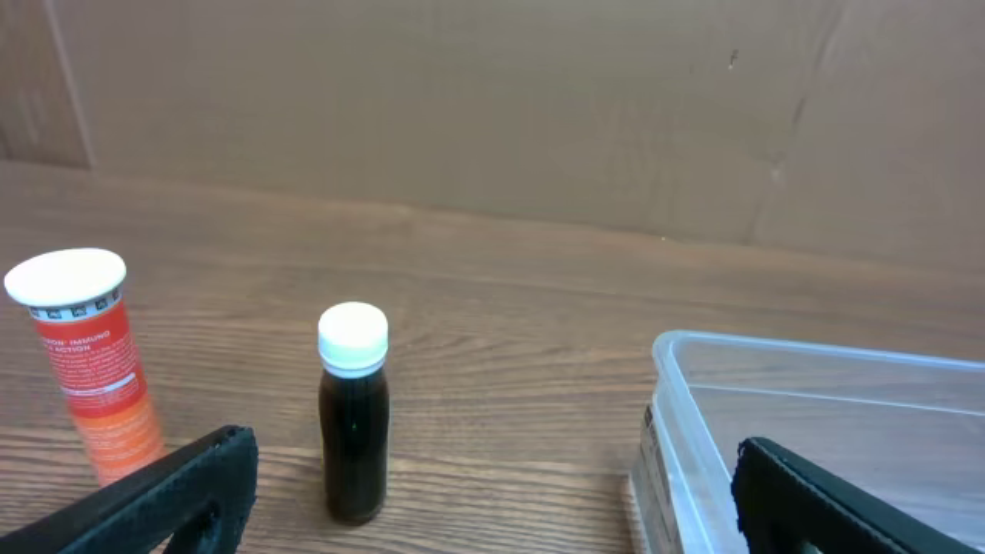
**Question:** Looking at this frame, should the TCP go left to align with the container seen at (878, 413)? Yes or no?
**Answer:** No

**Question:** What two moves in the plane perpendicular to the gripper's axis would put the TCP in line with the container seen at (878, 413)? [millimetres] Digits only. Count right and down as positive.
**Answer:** [227, 128]

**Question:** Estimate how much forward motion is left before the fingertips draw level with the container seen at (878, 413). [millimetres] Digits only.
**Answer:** 157

